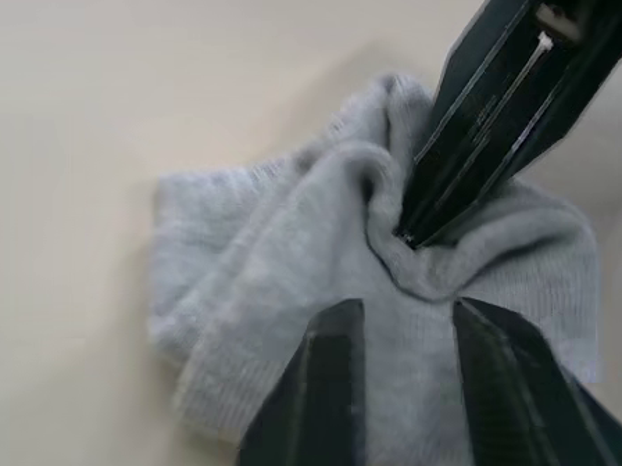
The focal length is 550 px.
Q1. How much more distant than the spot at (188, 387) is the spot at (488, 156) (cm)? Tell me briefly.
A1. It's 2.7 cm deeper.

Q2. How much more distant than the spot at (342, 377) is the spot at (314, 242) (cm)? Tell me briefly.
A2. It's 3.7 cm deeper.

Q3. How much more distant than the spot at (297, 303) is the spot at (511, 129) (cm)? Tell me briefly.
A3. It's 2.1 cm deeper.

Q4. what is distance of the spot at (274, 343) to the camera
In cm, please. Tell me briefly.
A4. I'd say 9.3 cm.

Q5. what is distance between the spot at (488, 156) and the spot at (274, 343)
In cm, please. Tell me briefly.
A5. 6.3 cm

